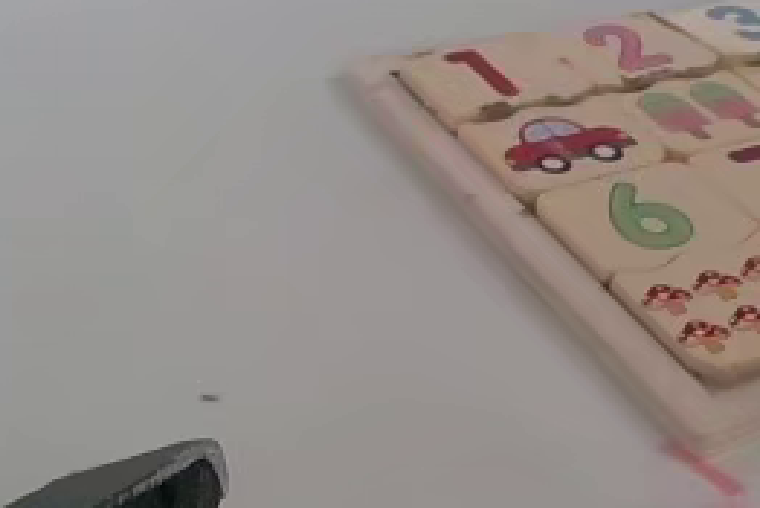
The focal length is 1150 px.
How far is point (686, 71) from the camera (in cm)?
26.2
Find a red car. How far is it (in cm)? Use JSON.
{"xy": [552, 140], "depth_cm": 23.4}
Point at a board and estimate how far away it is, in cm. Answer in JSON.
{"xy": [758, 268], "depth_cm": 20.6}
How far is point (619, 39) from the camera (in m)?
0.270
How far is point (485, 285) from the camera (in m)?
0.201
